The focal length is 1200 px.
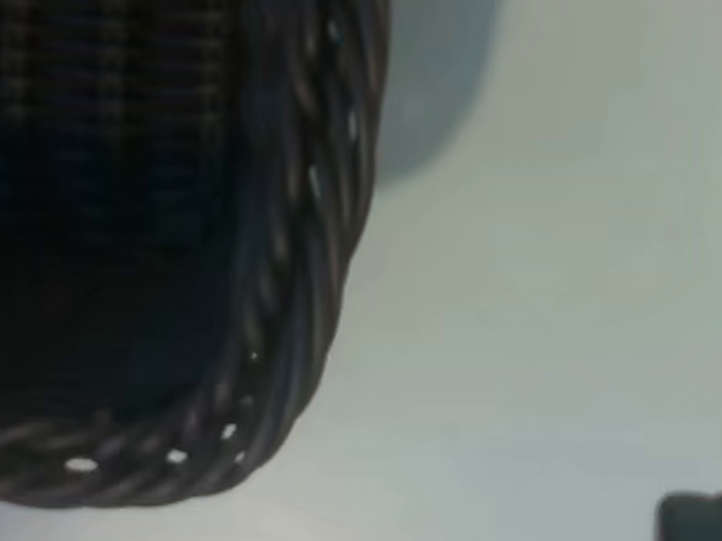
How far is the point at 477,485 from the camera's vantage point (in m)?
0.309

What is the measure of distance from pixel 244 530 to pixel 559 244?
0.356 ft

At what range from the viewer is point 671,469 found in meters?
0.302

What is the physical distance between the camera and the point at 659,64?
29.1 centimetres

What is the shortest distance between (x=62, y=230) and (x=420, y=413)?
98 mm

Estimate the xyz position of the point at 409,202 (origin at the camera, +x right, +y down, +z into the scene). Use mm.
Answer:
(12, -17, 303)

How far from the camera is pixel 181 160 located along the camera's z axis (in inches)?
11.19

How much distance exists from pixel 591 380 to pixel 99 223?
0.412 feet

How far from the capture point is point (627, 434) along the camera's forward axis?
30.3 cm

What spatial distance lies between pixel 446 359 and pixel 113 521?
94mm

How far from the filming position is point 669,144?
0.962 feet

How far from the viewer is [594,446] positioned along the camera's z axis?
0.999 feet

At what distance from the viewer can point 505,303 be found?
0.304 meters

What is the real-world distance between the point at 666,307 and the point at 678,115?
4.9 centimetres

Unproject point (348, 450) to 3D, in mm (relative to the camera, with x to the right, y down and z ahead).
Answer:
(-3, 46, 313)

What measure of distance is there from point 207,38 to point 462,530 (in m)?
0.138

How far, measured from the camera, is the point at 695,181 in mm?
294

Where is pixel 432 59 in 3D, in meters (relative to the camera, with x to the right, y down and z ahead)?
(0.018, -0.053, 0.297)
